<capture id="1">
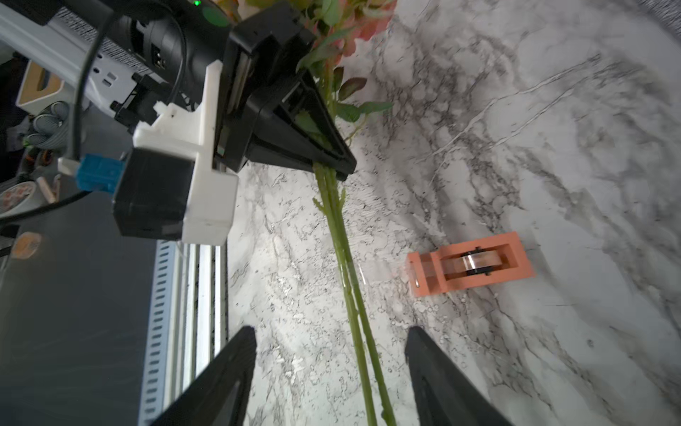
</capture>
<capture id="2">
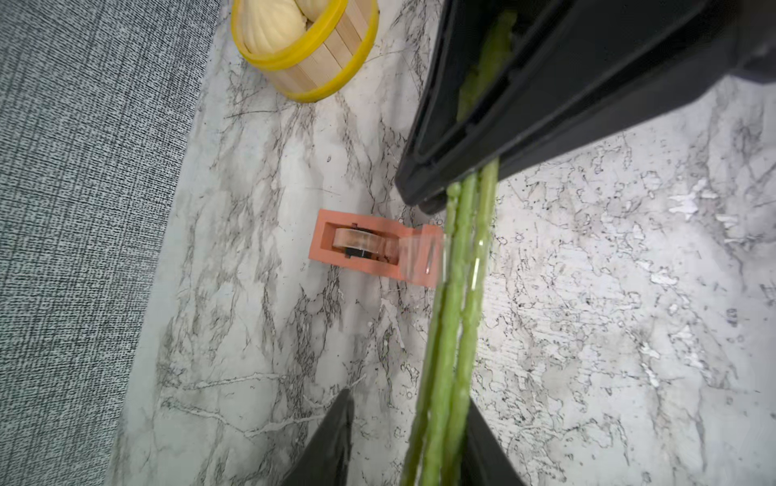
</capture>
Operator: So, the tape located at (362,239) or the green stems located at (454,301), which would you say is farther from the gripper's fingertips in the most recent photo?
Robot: tape
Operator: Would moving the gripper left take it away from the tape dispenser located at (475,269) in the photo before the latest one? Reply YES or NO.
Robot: YES
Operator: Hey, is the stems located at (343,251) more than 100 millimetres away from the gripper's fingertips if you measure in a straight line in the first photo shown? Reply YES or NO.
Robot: NO
